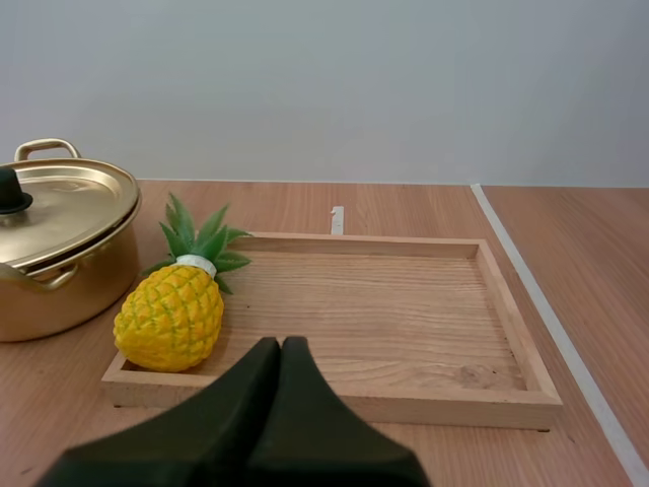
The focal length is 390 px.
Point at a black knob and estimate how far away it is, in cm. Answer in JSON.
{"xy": [14, 200], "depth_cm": 27.7}
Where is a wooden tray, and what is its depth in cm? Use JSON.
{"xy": [411, 322], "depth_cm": 28.4}
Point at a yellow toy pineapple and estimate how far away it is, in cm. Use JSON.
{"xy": [167, 322], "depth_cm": 21.5}
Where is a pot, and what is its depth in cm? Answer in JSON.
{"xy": [68, 249], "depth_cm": 24.6}
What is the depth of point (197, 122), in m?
0.448
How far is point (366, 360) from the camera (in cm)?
25.7
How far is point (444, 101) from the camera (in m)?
0.421
